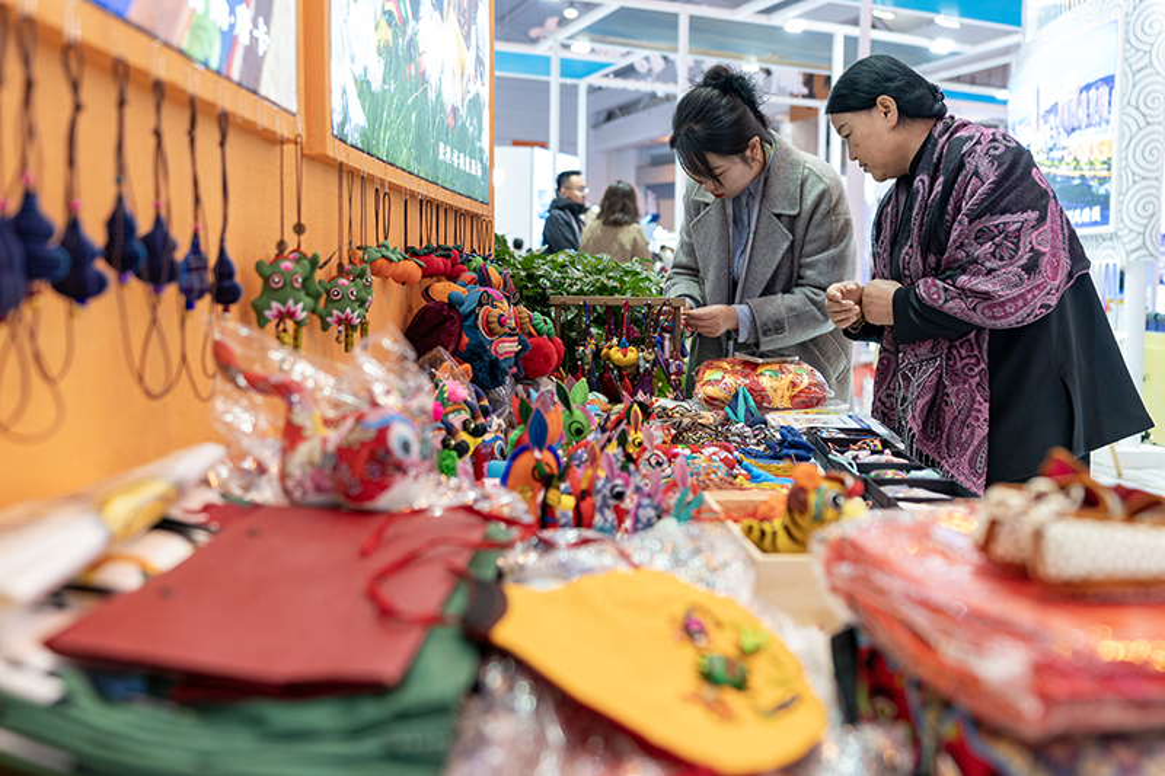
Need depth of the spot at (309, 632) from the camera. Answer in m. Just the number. 0.888
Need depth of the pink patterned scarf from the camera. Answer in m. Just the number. 2.031
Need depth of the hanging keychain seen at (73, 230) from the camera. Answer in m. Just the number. 0.995
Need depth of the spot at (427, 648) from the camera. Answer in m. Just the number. 0.892
